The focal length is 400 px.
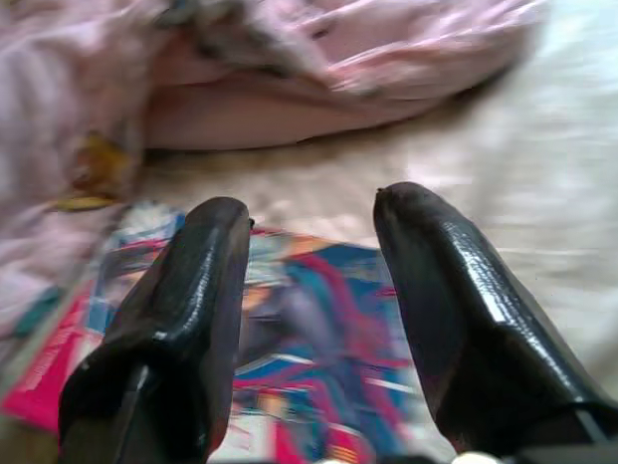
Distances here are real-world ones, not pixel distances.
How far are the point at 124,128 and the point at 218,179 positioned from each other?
0.075 metres

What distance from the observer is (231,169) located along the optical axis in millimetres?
319

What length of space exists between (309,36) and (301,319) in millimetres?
244

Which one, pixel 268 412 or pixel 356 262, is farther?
pixel 356 262

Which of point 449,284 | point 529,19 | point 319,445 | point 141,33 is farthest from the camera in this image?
point 529,19

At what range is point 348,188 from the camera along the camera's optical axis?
0.976 feet

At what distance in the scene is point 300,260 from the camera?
0.245m

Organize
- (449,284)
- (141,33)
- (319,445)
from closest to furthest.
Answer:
(449,284)
(319,445)
(141,33)

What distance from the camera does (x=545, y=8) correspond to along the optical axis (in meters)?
0.357

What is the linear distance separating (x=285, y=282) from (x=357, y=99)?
0.156m

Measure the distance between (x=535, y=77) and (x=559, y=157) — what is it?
0.102 metres

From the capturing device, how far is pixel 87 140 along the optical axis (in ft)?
0.954

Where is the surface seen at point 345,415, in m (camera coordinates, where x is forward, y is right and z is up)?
(0.189, 0.017, -0.087)

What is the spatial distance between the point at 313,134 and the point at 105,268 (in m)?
0.178

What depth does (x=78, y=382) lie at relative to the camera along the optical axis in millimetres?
61

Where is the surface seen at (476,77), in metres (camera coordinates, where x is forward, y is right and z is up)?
(0.319, 0.135, 0.125)

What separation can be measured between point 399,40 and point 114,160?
26.0 cm

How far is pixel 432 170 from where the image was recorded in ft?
0.976

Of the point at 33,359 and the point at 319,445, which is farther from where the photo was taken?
the point at 33,359

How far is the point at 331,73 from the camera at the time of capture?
304mm

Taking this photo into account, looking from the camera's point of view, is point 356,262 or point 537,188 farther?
point 537,188

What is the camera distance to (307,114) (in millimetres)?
314

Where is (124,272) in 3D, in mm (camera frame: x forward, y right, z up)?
(255, -118, -26)
